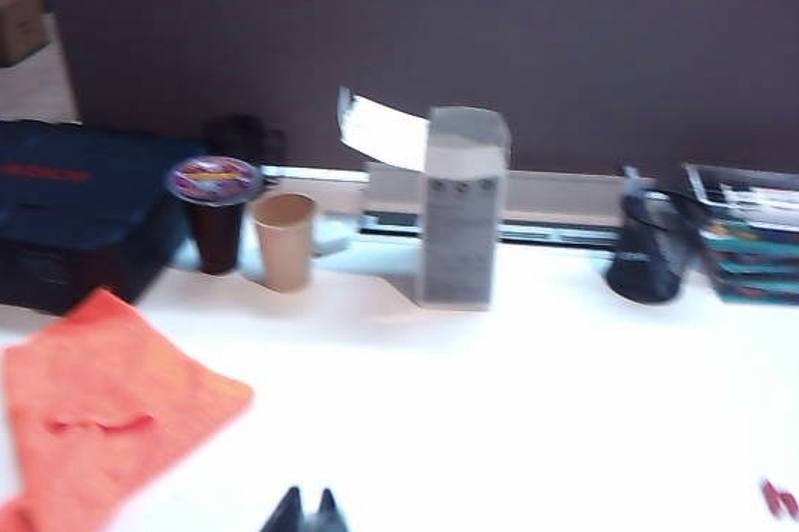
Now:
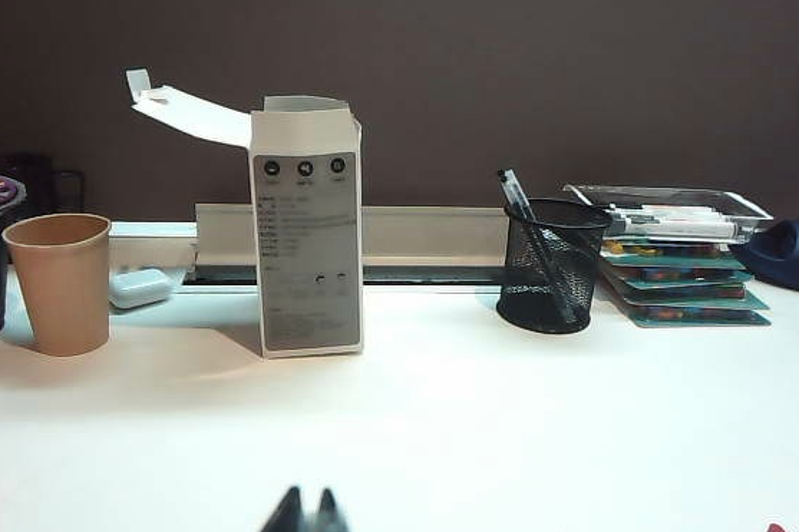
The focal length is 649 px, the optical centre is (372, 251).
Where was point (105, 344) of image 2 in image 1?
[311, 286]
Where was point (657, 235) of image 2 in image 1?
[759, 222]
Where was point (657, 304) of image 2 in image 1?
[744, 285]
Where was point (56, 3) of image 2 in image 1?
[267, 2]
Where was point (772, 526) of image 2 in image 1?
[766, 482]
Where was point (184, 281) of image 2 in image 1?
[360, 229]
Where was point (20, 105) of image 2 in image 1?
[238, 79]
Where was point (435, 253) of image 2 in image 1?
[560, 210]
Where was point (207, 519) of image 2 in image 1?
[389, 427]
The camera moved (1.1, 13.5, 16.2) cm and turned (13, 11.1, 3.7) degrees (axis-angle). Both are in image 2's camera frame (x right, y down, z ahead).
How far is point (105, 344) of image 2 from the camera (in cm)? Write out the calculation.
In image 1: (311, 286)
Lens distortion: small
Without the rotation = (311, 286) rotated by (-13, -11.1, -3.7) degrees = (182, 452)
Disparity in y = 452 - 344 = 108 px
Pixels from centre = 452 - 251 = 201 px
Depth = (focal length * move down - pixels from centre * move ahead) / disparity = (649 * 13.5 - 201 * 16.2) / 108 = (8761.5 - 3256.2) / 108 = 5505.3 / 108 = 51.0 cm
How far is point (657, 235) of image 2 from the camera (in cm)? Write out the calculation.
In image 1: (759, 222)
Lens distortion: small
Without the rotation = (759, 222) rotated by (-13, -11.1, -3.7) degrees = (610, 348)
Disparity in y = 348 - 235 = 113 px
Pixels from centre = 348 - 251 = 97 px
Depth = (focal length * move down - pixels from centre * move ahead) / disparity = (649 * 13.5 - 97 * 16.2) / 113 = (8761.5 - 1571.4) / 113 = 7190.1 / 113 = 63.6 cm
